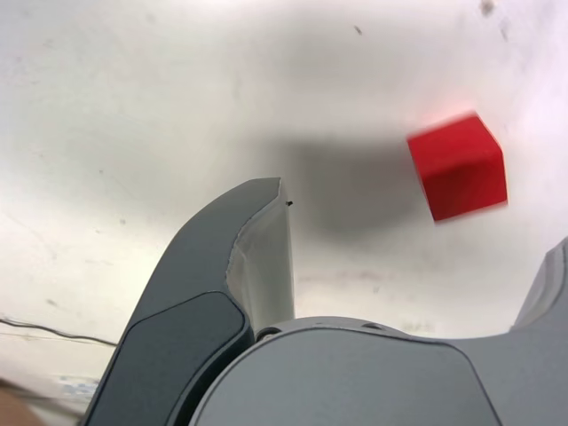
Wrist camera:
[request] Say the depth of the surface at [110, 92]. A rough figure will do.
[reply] 8 in
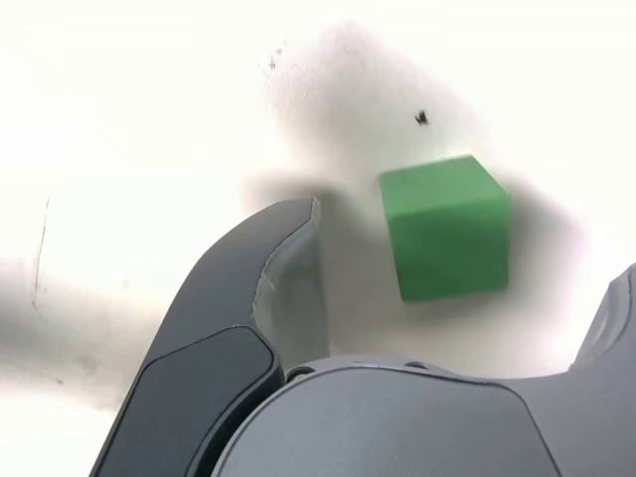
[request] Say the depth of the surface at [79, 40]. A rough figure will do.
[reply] 6 in
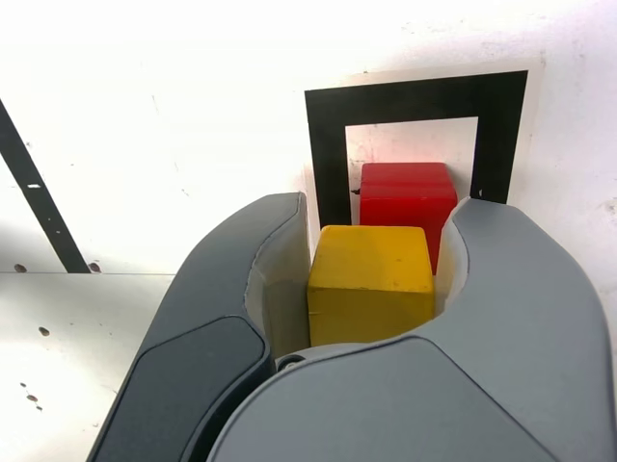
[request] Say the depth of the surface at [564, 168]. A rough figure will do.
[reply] 7 in
